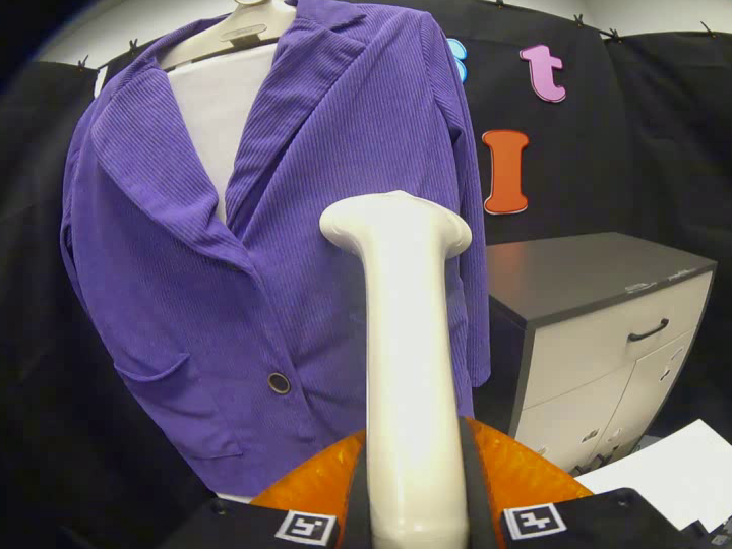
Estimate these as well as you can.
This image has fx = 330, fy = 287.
Query: In terms of distance to the camera, which is greater: the spot at (562, 100) or the cream garment steamer at (409, 364)?
Result: Farther: the spot at (562, 100)
Query: The spot at (209, 188) and the purple corduroy jacket at (292, 250): distance?
Result: 4.3 inches
Query: Find the difference in distance from the camera, the low cabinet at (607, 343) versus the purple corduroy jacket at (292, 250).
Result: I'd say 4.6 inches.
Query: depth check: the spot at (430, 158) vs the spot at (565, 314), which is farther
Result: The spot at (565, 314), it's more distant.
Query: Could you check which is nearer to the camera, the spot at (437, 541) or the spot at (163, 370)?
Result: The spot at (437, 541) sits closer.
Query: What depth would a depth sensor at the camera report for the spot at (209, 188)?
Result: It's roughly 11.1 inches from the lens.
Query: What's the z-distance of the spot at (285, 158) from the camera?
Result: Estimated at 10.9 inches.
